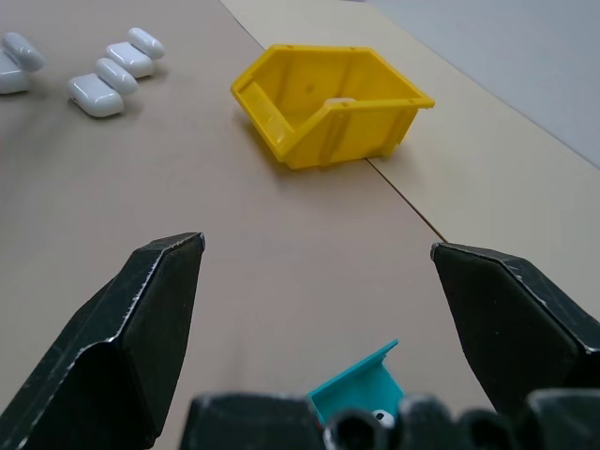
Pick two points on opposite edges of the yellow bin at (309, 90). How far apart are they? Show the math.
Actual size ≈ 16.5 cm
Endpoints: (264, 52), (386, 156)
Size in pixels = √((386 − 264)² + (156 − 52)²) = 160 px
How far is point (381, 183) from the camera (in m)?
0.368
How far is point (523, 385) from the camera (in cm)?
6.6
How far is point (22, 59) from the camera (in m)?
0.308
